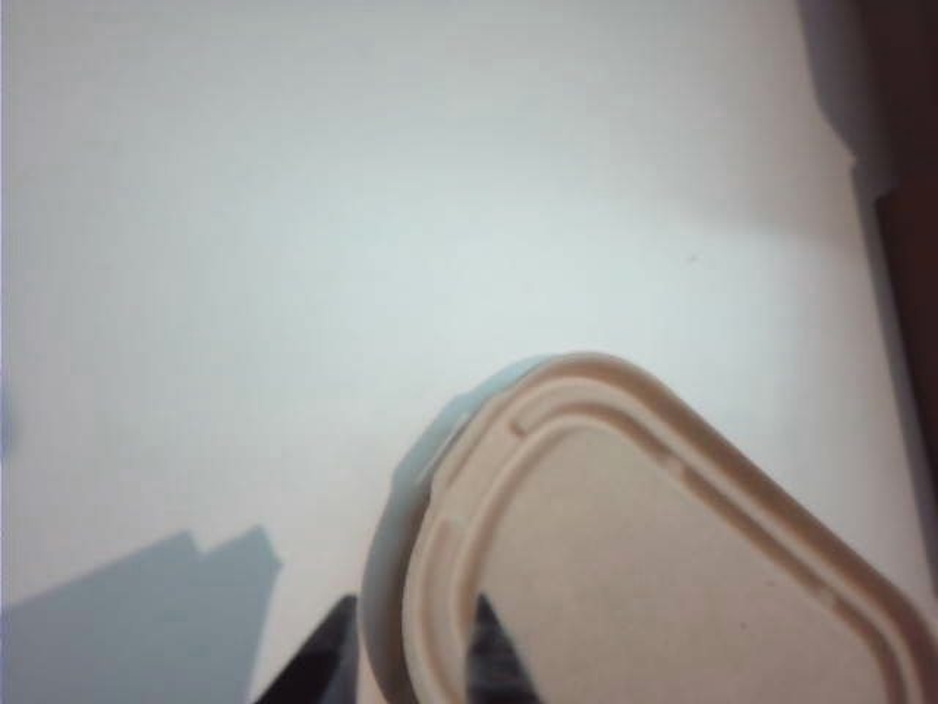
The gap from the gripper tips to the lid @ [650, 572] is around 13 cm.
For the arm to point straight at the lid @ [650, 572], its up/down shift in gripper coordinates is 8 cm down.
